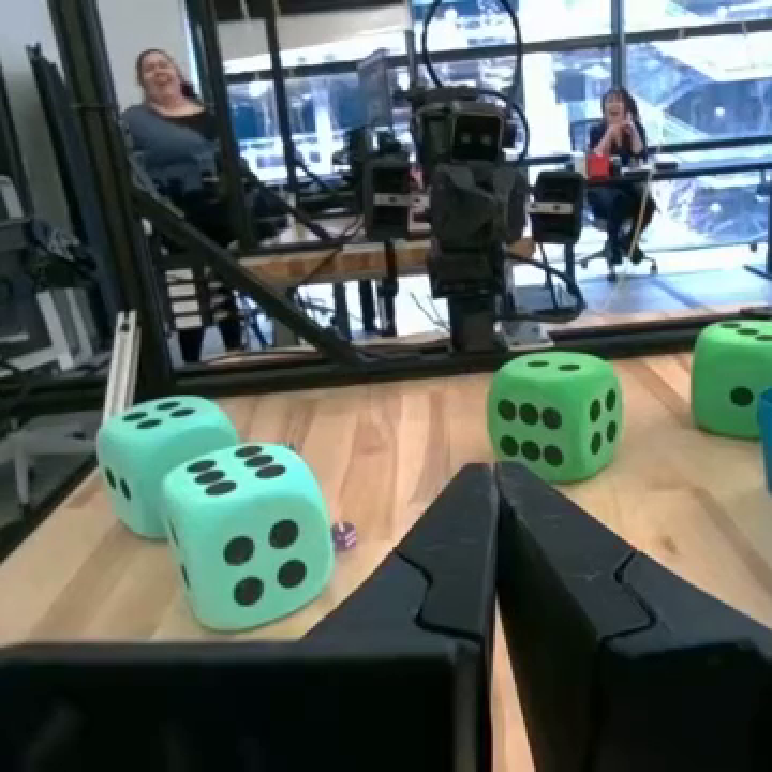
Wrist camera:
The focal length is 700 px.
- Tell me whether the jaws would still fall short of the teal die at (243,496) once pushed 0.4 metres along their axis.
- nope
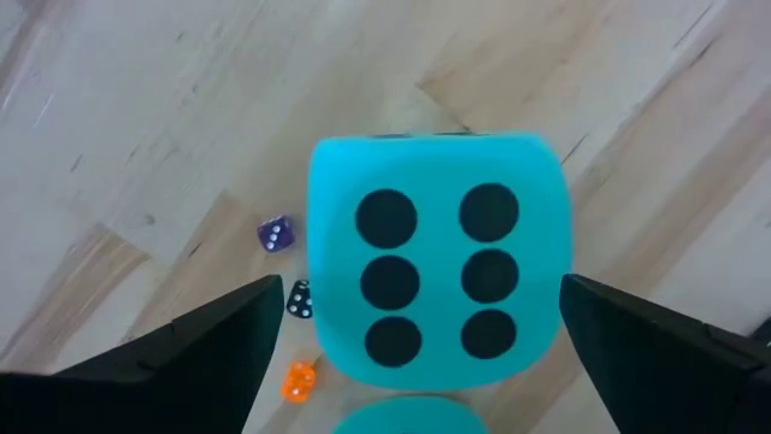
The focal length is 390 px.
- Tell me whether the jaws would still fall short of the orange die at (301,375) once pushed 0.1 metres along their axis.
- nope
